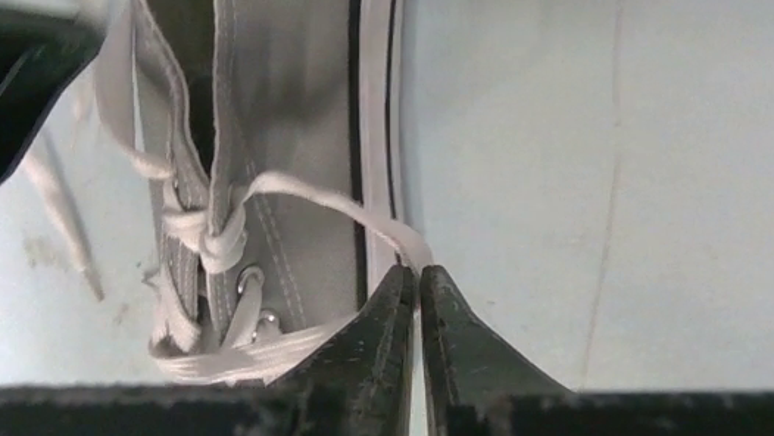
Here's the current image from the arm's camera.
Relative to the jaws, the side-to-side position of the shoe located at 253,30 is 4.4 centimeters left.
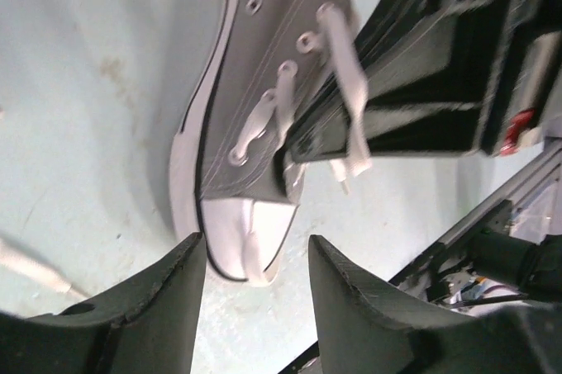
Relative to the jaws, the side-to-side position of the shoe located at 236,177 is 1.0 centimeters left.
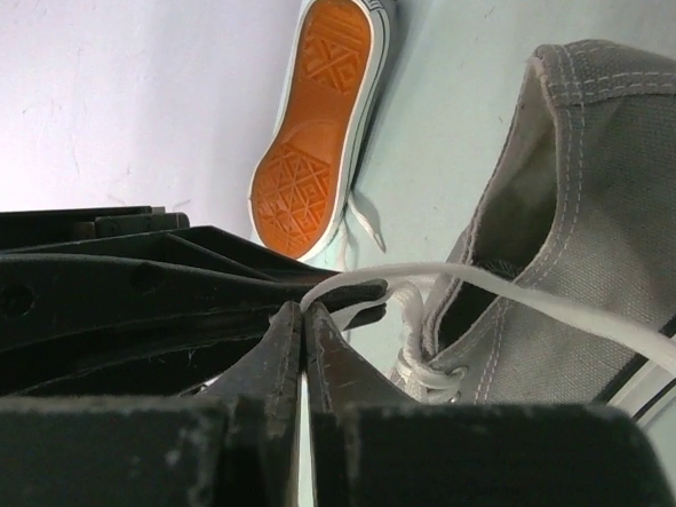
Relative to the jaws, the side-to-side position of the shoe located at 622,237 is 8.3 centimeters right.
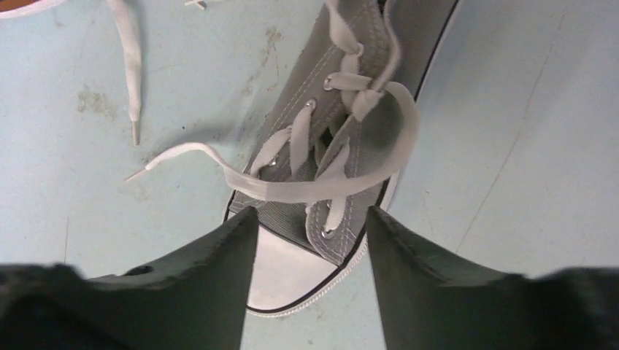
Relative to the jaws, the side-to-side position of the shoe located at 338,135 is 1.3 centimeters right.
